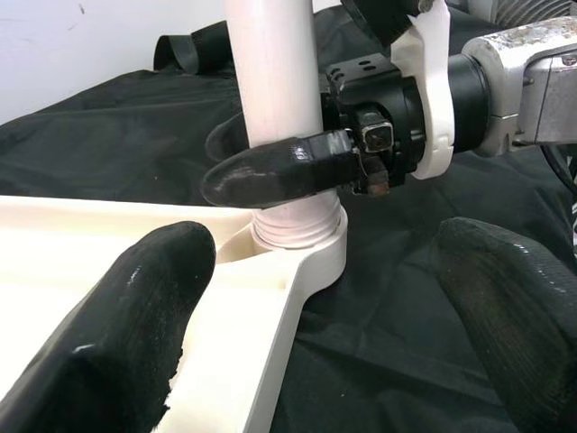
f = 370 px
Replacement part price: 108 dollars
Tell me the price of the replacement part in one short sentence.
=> The replacement part costs 108 dollars.
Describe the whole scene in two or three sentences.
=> A robotic gripper with dark, rounded fingers holds a white cylindrical post at the corner of a white, shallow tray-like piece. Two more dark fingertips reach in from the lower left and lower right edges of the picture. Black fabric covers the surface behind and below, with a pale area at the upper left.
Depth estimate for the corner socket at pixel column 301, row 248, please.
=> 19.1 cm
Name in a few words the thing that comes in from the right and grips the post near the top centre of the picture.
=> A robotic gripper
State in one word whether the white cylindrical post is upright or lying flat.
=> Upright
